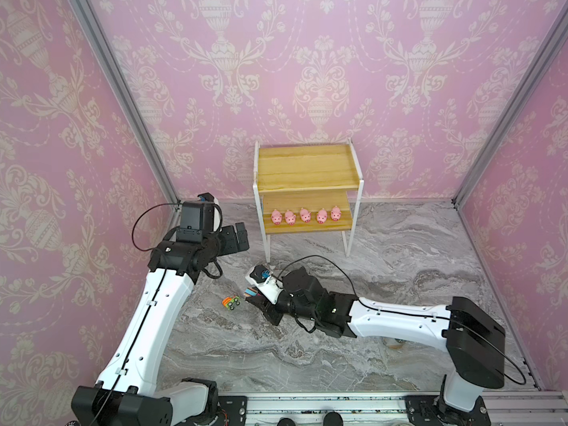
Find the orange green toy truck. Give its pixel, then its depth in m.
(229, 303), 0.923 m
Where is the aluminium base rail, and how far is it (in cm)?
(360, 409), 77.1 cm
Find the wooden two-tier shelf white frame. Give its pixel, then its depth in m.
(298, 189), 0.797 m
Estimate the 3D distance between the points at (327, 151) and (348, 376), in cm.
65.4
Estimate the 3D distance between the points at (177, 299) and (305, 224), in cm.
52.3
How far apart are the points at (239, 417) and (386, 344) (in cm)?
43.6
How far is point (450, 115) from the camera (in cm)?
97.8
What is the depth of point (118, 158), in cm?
92.2
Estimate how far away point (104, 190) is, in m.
0.836
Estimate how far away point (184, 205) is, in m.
0.549
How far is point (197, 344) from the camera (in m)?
0.870
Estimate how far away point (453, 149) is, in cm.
108.2
